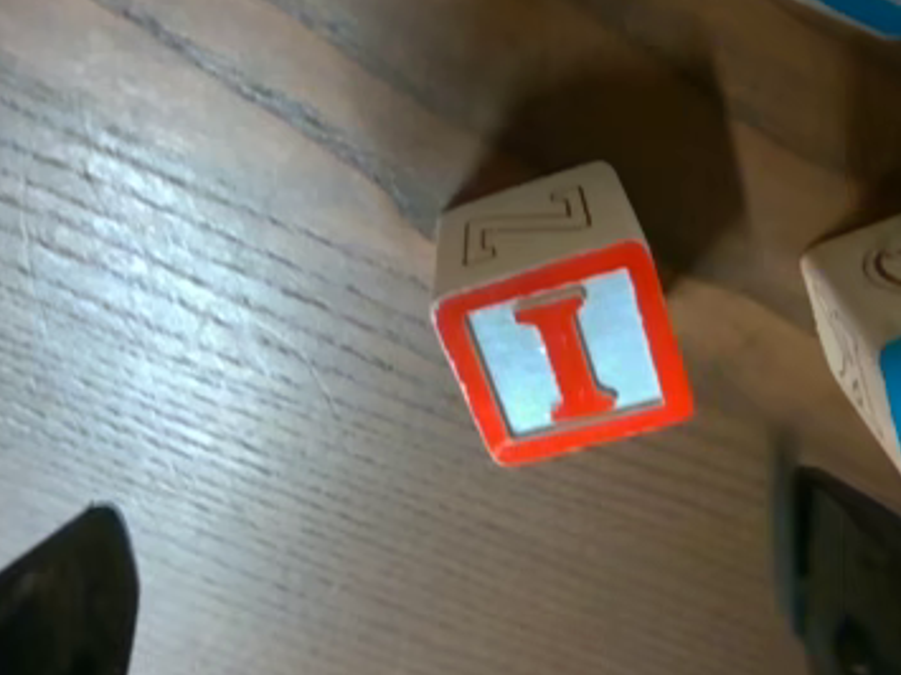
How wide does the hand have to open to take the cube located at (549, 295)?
3.0 cm
